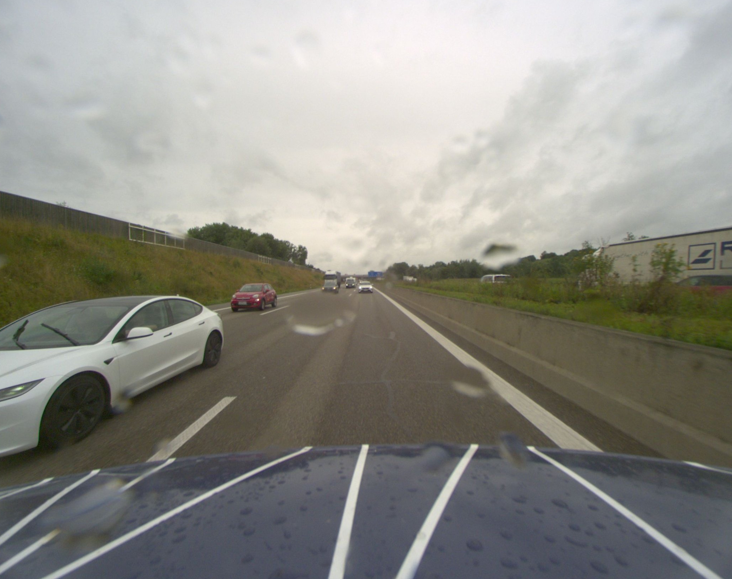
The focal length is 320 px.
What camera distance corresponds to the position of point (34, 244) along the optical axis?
21.4 metres

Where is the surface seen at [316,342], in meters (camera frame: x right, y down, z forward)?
(-1.38, 1.46, 9.02)

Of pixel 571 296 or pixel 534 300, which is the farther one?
pixel 534 300

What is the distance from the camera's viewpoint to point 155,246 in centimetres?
3554

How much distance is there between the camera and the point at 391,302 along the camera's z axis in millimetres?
22665

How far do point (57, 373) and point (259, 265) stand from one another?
223 ft

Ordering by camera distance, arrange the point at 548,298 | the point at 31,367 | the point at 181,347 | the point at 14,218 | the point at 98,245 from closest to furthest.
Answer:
the point at 31,367 < the point at 181,347 < the point at 548,298 < the point at 14,218 < the point at 98,245

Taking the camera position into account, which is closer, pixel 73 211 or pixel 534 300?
pixel 534 300

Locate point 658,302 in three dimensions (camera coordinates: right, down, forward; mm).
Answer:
(4280, 196, 4737)

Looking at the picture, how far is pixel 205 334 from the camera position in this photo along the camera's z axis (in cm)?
587

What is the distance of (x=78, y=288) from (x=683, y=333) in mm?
25941

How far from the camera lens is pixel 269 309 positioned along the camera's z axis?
2012cm

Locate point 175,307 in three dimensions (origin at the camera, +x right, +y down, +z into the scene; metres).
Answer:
(-3.23, 0.31, 5.48)

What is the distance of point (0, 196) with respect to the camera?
22.1 m

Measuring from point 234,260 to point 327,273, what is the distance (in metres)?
21.7

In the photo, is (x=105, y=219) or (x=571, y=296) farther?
(x=105, y=219)

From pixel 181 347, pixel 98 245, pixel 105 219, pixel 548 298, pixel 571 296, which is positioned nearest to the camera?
pixel 181 347

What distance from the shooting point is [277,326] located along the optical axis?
12281 mm

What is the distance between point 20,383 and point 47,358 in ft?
1.04

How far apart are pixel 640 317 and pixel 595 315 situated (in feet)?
2.80

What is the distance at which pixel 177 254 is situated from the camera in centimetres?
3865

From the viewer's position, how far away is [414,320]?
12721 millimetres

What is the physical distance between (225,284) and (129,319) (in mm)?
37373
